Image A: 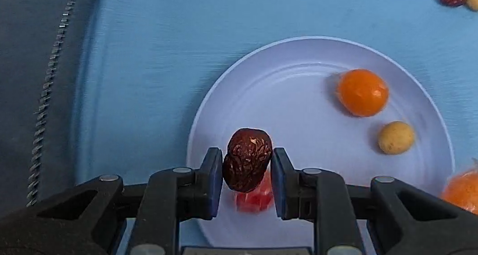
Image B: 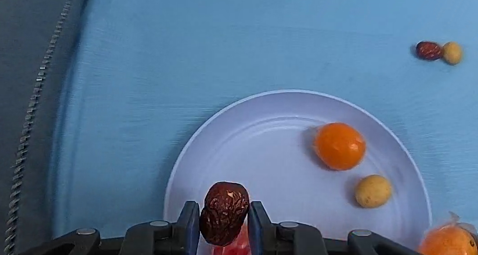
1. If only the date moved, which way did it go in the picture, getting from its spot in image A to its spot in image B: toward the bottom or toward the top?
toward the bottom
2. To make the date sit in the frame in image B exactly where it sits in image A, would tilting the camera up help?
no
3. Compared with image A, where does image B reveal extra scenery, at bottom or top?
top
